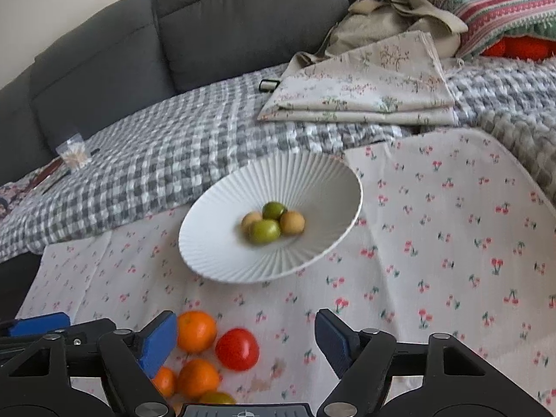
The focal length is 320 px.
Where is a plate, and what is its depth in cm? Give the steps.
Pixel: (314, 184)
Edges: (185, 262), (356, 174)
Apparent size = √((356 - 185)² + (262 - 174)²) = 192 px
Physical size ≈ 21.0 cm
Depth = focal length · physical size / apparent size = 320 · 21.0 / 192 = 35.0 cm
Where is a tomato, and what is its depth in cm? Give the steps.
Pixel: (237, 350)
Edges: (226, 332), (250, 368)
Apparent size = √((250 - 226)² + (368 - 332)²) = 43 px
Physical size ≈ 3.7 cm
Depth = focal length · physical size / apparent size = 320 · 3.7 / 43 = 27.5 cm
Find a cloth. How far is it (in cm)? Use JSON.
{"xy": [451, 246], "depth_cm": 26.7}
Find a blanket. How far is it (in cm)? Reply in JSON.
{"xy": [165, 153], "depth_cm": 53.2}
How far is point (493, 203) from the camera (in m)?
0.26
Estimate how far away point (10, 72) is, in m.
1.07
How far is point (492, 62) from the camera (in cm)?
40.2
